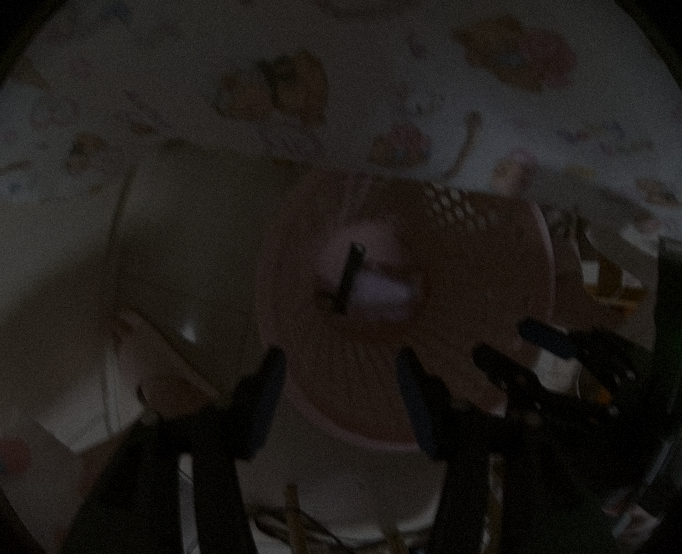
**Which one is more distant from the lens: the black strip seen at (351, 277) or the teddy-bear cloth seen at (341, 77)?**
black strip

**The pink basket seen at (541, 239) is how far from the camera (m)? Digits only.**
0.173

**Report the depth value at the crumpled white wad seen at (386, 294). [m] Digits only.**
0.361

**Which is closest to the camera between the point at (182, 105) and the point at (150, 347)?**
point at (182, 105)

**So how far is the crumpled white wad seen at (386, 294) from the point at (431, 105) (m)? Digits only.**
0.305

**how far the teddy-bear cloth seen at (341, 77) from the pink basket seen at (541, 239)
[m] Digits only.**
0.209

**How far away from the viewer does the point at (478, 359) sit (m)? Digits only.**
0.143

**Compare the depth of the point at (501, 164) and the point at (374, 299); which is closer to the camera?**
point at (501, 164)

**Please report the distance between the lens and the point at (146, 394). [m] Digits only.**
0.260

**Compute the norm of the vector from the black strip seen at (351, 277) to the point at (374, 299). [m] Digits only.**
0.046

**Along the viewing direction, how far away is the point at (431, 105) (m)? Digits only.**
0.067

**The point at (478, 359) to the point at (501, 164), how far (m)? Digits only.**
0.114

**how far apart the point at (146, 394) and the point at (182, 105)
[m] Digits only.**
0.355

